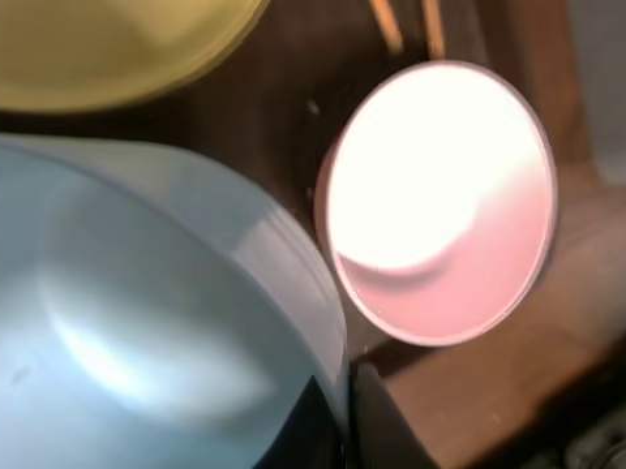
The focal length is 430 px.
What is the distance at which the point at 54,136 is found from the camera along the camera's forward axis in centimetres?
16.8

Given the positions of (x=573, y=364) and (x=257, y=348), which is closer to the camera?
(x=257, y=348)

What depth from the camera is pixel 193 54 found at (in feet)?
0.57

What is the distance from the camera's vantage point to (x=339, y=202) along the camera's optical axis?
20.3cm

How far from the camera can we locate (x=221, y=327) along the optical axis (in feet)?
0.44

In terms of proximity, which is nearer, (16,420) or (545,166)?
(16,420)

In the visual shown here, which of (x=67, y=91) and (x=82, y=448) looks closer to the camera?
(x=82, y=448)

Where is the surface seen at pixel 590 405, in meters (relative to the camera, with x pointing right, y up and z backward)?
(0.194, -0.120, -0.282)

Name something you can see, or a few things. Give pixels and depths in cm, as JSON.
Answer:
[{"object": "white bowl", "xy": [441, 202], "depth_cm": 22.7}, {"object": "light blue bowl", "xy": [115, 300], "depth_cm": 13.6}]

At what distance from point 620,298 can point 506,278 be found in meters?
0.17

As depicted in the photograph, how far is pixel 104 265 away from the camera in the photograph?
13.2 cm

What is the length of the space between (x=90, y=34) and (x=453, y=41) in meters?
0.17

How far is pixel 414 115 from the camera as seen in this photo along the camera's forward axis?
0.19m

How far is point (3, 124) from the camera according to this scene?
0.16 m

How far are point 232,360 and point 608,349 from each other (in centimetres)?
30.2

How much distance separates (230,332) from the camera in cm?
13.2

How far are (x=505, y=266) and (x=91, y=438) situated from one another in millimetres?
188

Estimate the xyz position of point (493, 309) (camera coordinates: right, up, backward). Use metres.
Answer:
(0.087, -0.036, -0.197)
